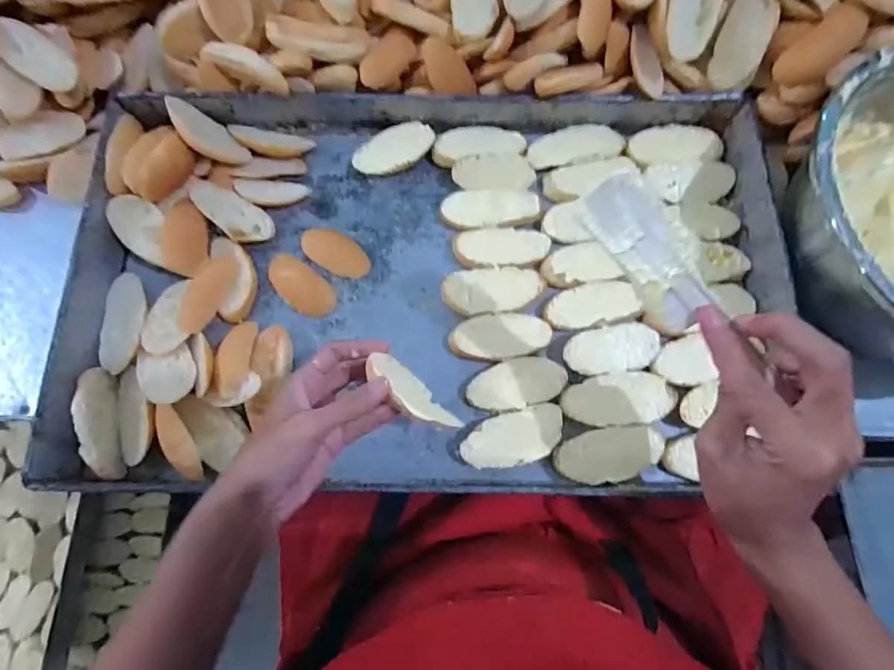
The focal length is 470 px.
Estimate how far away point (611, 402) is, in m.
0.407
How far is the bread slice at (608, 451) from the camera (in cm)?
40.2
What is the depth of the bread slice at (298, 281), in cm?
45.4
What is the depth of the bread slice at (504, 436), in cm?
40.5
